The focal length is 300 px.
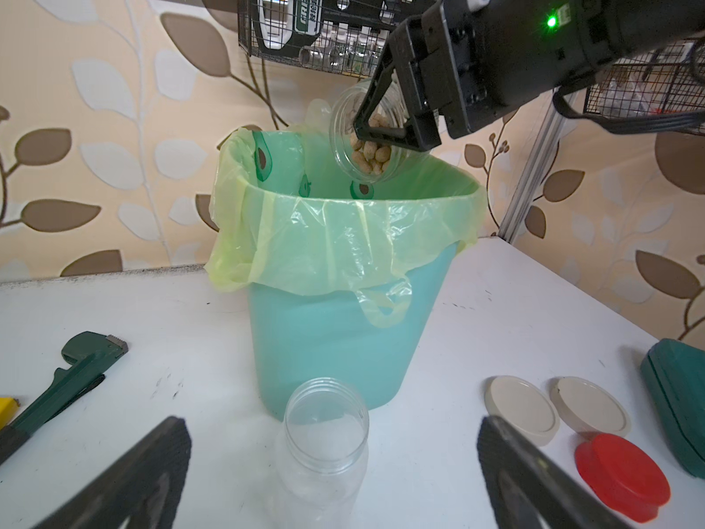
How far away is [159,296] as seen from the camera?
46.7cm

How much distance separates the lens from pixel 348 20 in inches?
13.86

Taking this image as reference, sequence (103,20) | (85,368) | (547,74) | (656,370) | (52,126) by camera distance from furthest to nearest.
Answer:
1. (656,370)
2. (52,126)
3. (103,20)
4. (85,368)
5. (547,74)

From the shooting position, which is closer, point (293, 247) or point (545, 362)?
point (293, 247)

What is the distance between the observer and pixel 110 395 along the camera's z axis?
0.323m

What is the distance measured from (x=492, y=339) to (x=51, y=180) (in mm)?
738

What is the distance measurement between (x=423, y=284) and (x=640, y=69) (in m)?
0.576

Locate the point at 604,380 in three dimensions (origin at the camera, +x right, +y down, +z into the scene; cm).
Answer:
(37.0, 15.9, 45.9)

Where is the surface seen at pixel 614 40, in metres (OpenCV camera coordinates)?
(0.127, -0.103, 0.152)

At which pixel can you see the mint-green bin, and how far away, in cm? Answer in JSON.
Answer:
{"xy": [337, 343], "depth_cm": 26.2}

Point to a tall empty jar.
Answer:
[324, 435]

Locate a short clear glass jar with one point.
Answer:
[351,138]

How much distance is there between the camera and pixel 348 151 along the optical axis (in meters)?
0.310

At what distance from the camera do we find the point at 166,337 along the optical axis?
40.1cm

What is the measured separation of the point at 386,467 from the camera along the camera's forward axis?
311 millimetres

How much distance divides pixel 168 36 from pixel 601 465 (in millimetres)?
728

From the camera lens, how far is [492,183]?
2.573 feet

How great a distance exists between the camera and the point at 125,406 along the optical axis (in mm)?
316

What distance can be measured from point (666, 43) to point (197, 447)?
0.435 m

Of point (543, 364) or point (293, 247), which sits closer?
point (293, 247)
